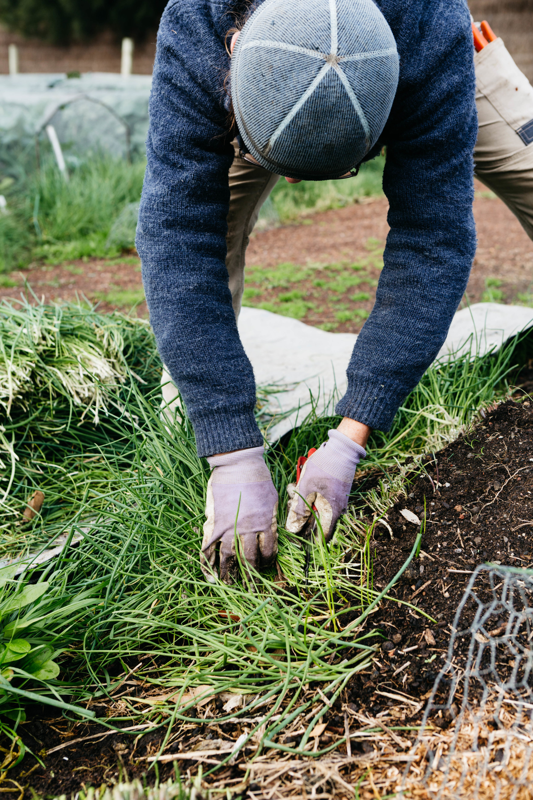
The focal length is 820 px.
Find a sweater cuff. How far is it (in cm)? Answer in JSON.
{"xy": [225, 432], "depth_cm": 119.5}
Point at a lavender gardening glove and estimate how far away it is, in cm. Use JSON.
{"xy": [252, 511], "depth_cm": 118.3}
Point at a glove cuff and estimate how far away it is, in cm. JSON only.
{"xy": [240, 466], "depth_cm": 120.2}
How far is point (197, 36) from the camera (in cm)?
113.6
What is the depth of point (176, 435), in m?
1.36
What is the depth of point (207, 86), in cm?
112.8
